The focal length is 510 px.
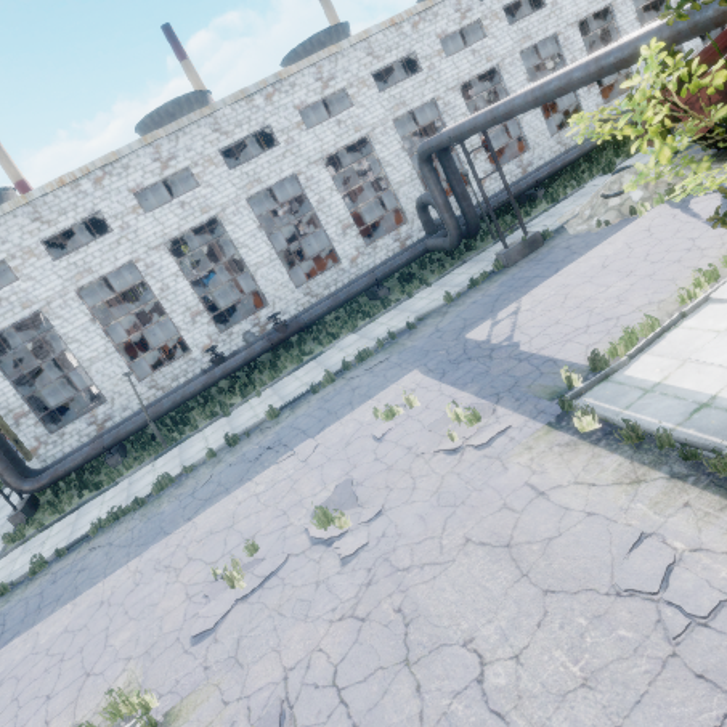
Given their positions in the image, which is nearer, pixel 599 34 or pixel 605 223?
pixel 605 223

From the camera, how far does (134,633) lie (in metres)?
10.3

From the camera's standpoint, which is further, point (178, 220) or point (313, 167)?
point (313, 167)

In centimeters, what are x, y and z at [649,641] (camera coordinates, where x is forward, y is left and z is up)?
(581, -307, -297)

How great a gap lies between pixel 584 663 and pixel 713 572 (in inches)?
71.4

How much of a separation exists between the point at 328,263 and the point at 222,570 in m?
21.6

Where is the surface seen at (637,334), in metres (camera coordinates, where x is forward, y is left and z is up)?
(10.76, -5.63, 0.63)

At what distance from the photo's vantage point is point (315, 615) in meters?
8.44

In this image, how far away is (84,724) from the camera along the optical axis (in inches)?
323

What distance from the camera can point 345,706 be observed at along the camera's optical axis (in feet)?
22.3

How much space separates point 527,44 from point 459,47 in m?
20.9

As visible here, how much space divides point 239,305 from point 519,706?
127 ft

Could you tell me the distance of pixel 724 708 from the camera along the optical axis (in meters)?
5.02

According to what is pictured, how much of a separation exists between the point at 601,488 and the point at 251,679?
599cm

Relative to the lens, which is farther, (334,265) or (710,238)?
(334,265)

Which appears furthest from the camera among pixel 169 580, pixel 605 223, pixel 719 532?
pixel 605 223

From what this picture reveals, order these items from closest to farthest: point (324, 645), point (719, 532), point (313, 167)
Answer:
1. point (719, 532)
2. point (324, 645)
3. point (313, 167)

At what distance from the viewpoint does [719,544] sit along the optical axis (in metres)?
6.35

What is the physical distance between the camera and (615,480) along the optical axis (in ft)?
26.0

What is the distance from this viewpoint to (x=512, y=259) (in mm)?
18885

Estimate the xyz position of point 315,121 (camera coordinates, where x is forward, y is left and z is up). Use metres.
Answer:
(43.02, 4.20, 20.93)

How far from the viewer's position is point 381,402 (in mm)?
14189

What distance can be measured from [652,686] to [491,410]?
20.0ft
